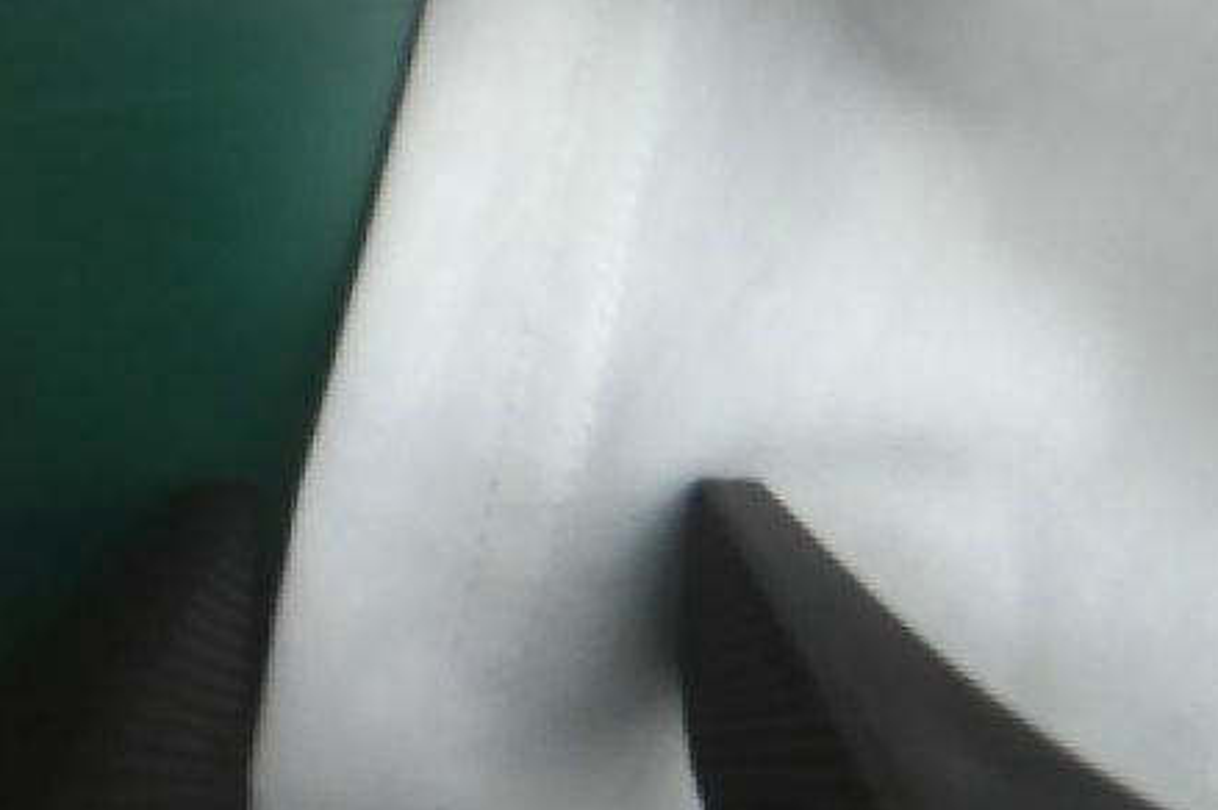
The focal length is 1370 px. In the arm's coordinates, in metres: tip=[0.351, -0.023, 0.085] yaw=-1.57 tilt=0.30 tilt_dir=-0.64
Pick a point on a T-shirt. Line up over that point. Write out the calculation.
T-shirt: pixel (509, 456)
Spot straight below the gripper: (486, 577)
Gap right in the picture ≈ 0.002 m
Gap up in the picture ≈ 0.012 m
Picture right, in the arm's axes = (cos(yaw), sin(yaw)) = (cos(-1.57), sin(-1.57)) = (0.001, -1.000)
Picture up, in the arm's axes = (-sin(yaw), cos(yaw)) = (1.000, 0.001)
Move = gap right · picture right + gap up · picture up = 0.002 · (0.001, -1.000) + 0.012 · (1.000, 0.001) = (0.012, -0.002) m
Target = tip + move = (0.351, -0.023) + (0.012, -0.002) = (0.363, -0.025) m
Length of the move = √(0.012² + (-0.002)²) = 0.012 m
Lined up before the move (within 0.02 m)? 0.012 < 0.02, so yes
